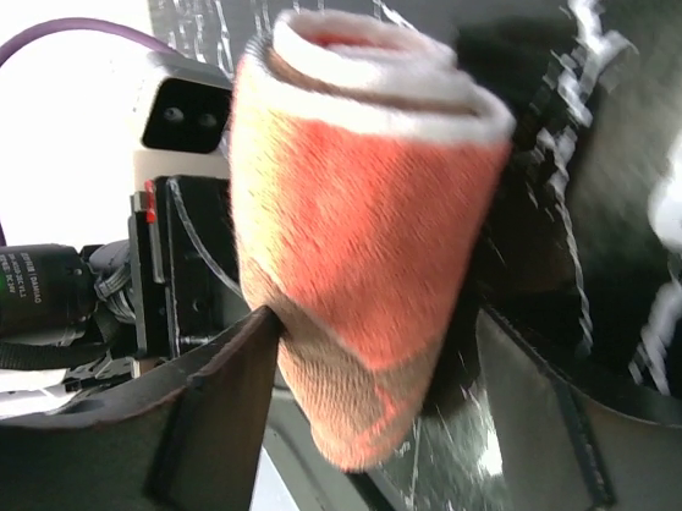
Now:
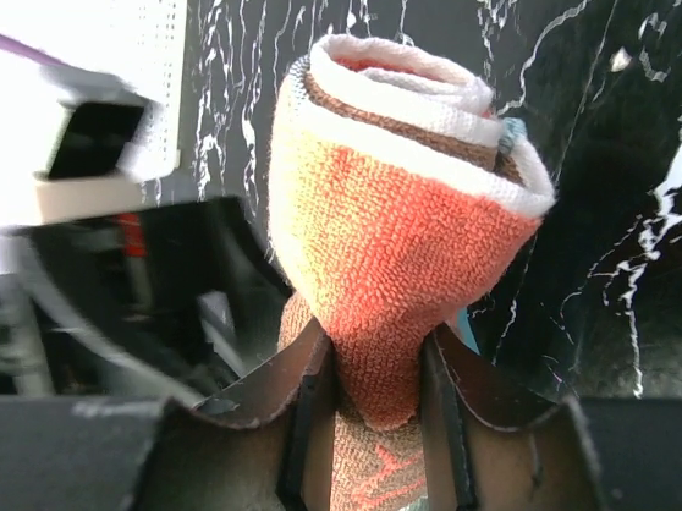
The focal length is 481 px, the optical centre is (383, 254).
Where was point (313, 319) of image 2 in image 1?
moved
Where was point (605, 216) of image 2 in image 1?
[514, 67]
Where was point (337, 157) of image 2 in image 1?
moved
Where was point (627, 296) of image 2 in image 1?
[555, 183]
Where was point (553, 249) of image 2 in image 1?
hidden
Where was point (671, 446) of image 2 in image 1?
on the gripper
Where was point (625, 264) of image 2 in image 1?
[547, 135]
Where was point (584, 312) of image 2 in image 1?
[510, 215]
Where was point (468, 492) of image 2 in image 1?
on the gripper
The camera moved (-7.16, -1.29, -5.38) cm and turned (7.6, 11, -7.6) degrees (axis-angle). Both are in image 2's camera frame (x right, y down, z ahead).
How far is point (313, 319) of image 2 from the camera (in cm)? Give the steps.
Match in image 1: it moved, so can't triangulate
Depth by eye ≈ 12.8 cm
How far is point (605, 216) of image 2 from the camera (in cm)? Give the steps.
Match in image 1: (514, 67)
Lens distortion: small
Corrected for the turn = (514, 67) rotated by (-7.6, -11, 7.6) degrees = (433, 154)
Parallax in x = 433 − 605 = -172 px
Pixels from centre = 433 − 383 = 50 px
Depth = (focal length × move right − pixels from centre × move ahead) ÷ parallax = (481 × (-7.16) − 50 × (-5.38)) ÷ (-172) = (-3443.96 − (-269)) ÷ (-172) = -3174.96 ÷ (-172) = 18.5 cm
